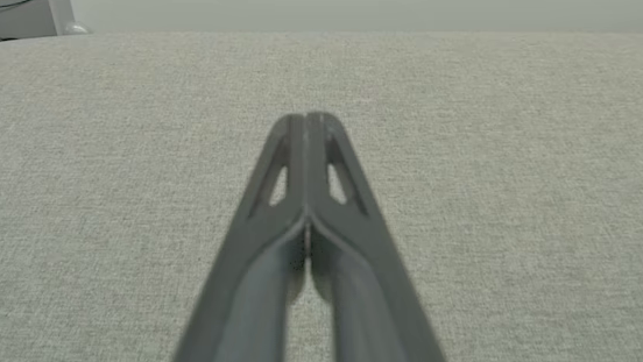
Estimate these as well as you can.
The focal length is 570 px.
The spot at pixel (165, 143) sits 13.0 inches from the camera.
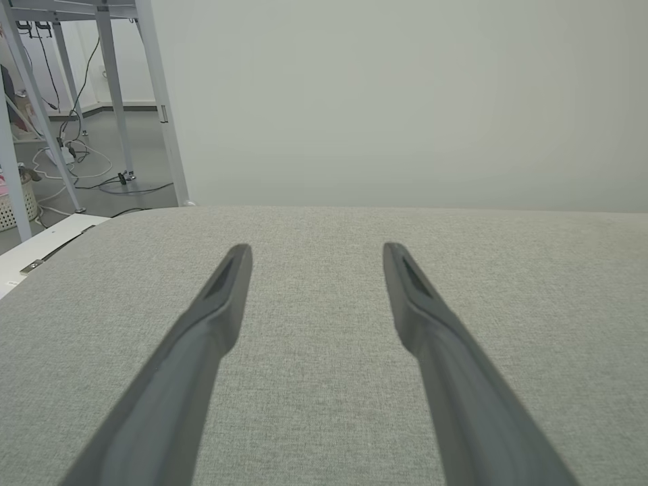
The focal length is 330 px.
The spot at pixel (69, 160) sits 65.1 inches from the camera.
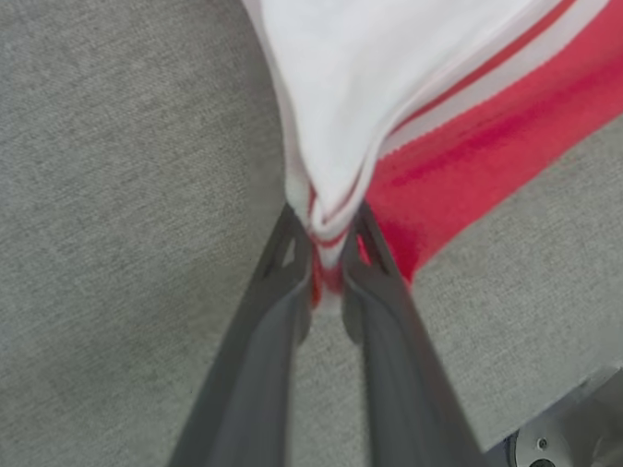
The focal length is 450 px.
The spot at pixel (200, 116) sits 5.3 inches from the camera.
